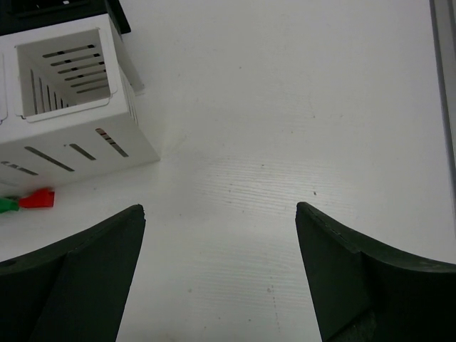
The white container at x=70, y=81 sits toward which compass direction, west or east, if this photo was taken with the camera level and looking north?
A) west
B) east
A) west
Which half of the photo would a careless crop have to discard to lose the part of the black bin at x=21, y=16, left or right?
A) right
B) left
B) left
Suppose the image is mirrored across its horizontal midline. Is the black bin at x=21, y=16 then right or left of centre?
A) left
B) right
A) left
